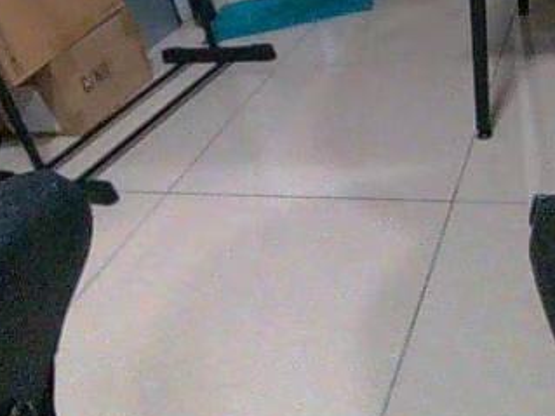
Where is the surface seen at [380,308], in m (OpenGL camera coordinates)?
(0.136, -0.132, -0.952)

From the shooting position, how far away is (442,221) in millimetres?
1063

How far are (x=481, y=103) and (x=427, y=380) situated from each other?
54.6 centimetres

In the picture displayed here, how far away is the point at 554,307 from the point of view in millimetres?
96

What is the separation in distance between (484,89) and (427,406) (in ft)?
1.935

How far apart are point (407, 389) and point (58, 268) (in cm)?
80.6

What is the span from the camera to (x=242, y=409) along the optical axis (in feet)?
2.872

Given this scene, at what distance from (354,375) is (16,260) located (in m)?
0.837

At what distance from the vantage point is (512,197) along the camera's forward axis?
3.522 feet

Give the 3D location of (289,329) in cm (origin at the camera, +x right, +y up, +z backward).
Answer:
(1.7, -16.1, -95.9)

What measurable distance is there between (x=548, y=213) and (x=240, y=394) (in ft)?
2.729

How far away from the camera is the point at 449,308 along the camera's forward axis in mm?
922

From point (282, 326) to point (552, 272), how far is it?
0.887 m

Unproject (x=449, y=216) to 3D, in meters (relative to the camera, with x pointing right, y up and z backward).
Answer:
(0.257, -0.012, -1.066)

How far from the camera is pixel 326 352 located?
2.996ft

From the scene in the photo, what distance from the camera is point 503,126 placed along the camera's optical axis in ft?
4.066

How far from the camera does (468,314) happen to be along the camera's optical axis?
2.975ft

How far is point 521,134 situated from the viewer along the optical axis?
47.53 inches
